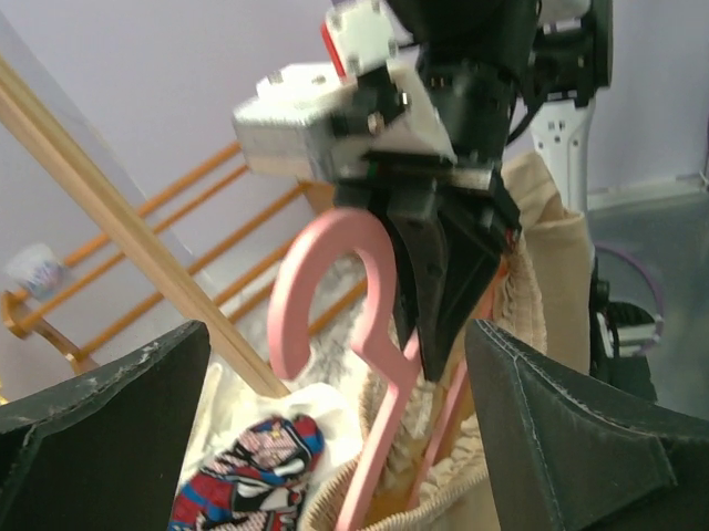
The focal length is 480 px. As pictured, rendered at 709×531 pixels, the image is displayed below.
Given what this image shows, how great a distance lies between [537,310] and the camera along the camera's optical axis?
29.0 centimetres

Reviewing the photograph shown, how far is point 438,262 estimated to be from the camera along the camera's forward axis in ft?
0.709

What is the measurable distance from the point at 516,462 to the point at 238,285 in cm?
68.5

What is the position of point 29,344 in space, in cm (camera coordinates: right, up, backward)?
(-50.0, -12.2, -73.7)

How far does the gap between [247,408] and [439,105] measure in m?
0.518

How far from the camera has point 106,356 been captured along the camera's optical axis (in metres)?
0.785

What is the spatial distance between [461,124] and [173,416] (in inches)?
6.84

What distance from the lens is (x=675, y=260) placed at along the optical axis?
69.2cm

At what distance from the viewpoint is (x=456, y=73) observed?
22.5cm

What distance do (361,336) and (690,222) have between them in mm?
740

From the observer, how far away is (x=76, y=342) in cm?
76.7

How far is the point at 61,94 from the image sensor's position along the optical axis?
87.4cm

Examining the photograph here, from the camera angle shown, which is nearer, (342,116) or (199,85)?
(342,116)

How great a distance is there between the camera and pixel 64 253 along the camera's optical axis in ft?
2.422

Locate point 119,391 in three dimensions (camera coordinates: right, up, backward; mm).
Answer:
(-46, -24, -93)

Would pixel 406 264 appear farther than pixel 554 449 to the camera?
Yes

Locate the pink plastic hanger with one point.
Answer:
(288, 304)

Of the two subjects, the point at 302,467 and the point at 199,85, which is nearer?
the point at 302,467
